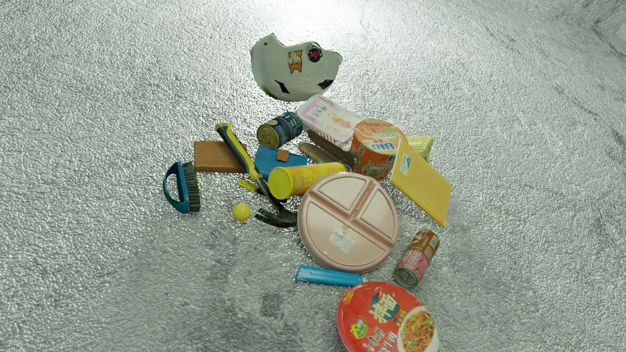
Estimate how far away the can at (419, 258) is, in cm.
99.5
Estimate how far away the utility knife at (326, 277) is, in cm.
92.4
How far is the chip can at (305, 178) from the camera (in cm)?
104.7
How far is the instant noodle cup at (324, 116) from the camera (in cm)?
126.6
